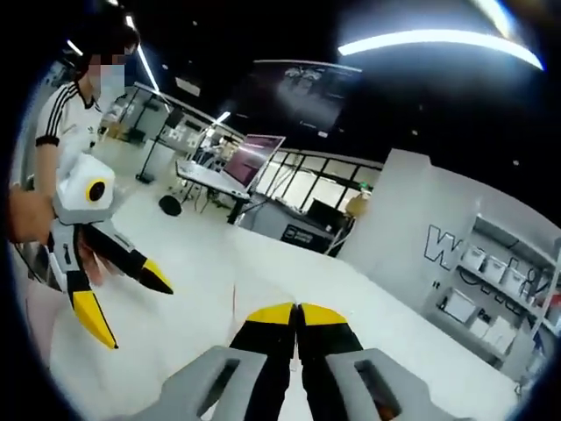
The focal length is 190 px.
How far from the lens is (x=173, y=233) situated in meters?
0.372

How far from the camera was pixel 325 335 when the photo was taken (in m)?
0.069

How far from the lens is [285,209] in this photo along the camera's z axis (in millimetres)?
2704

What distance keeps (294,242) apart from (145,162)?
3.139 m

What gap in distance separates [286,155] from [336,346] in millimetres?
6050

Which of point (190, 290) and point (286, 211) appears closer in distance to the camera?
point (190, 290)

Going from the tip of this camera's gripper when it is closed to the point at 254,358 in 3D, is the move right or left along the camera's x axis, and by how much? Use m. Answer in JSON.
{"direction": "left", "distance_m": 0.024}

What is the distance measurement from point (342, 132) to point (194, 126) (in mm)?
4437

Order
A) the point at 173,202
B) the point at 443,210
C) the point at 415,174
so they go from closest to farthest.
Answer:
the point at 173,202 → the point at 443,210 → the point at 415,174

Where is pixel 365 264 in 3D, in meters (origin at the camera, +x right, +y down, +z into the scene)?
(1.147, 0.707, 2.660)

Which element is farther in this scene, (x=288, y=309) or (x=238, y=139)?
(x=238, y=139)

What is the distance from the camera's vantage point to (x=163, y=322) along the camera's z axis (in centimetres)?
15.7

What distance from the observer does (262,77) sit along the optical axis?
0.674 meters

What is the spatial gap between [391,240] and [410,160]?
140.3 centimetres

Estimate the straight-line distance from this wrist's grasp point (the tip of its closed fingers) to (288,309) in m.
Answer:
0.034

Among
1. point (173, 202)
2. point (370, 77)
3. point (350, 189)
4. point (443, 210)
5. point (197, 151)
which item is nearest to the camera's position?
point (173, 202)

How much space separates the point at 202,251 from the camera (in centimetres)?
38.2

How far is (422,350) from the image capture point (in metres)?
0.346

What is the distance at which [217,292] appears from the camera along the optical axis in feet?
0.925

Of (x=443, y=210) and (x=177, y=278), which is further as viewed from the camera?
(x=443, y=210)

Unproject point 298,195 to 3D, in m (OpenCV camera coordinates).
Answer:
(0.175, -0.652, 5.055)

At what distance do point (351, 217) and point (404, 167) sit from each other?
50.47 inches

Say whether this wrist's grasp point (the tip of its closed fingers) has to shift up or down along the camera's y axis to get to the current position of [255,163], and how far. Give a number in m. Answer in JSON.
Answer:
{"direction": "up", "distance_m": 0.258}

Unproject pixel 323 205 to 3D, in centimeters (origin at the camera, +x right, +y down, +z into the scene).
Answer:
(64.2, -27.5, 380.5)

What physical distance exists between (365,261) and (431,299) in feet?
4.038

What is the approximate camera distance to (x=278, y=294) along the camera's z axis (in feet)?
1.269

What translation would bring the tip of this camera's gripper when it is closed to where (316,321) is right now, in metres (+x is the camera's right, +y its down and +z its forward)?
(0.001, -0.004, -0.046)
